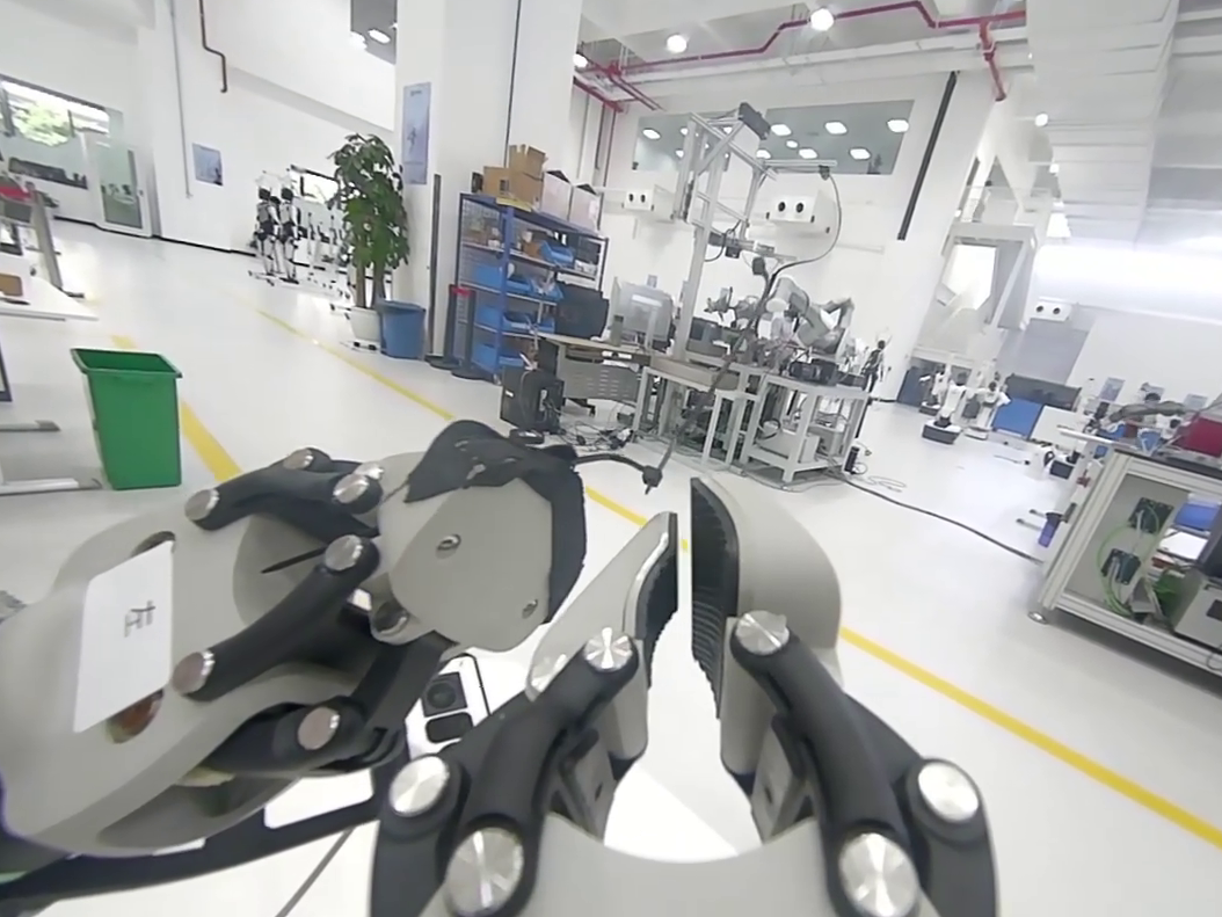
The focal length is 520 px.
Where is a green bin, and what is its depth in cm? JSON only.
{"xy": [129, 416], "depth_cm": 182.9}
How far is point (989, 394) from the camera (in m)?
6.395
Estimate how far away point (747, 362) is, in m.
4.046
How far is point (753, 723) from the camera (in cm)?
8.7
